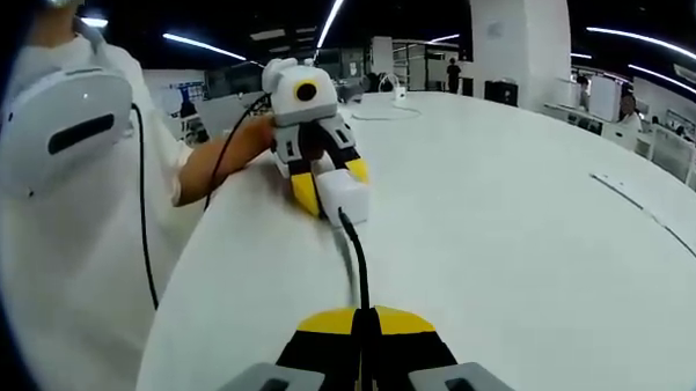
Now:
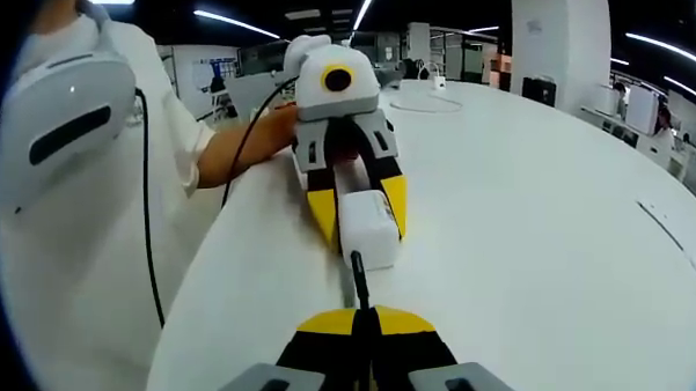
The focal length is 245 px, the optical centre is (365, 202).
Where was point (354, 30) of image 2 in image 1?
[318, 48]
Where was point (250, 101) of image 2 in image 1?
[221, 123]
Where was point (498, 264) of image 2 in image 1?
[448, 228]
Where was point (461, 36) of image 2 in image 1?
[424, 46]
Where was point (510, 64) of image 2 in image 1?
[471, 69]
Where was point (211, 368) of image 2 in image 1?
[204, 331]
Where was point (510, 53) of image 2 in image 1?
[471, 59]
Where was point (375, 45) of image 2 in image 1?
[340, 62]
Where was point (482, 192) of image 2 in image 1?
[434, 178]
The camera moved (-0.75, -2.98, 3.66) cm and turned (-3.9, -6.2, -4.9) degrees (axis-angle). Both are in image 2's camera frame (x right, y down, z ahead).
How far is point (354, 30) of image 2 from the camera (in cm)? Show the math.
Same point in image 1: (318, 48)
Lens distortion: too large to triangulate
Depth ≈ 525.5 cm
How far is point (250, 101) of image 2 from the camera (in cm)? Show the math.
Same point in image 1: (221, 123)
Lens distortion: too large to triangulate
Depth ≈ 127.8 cm
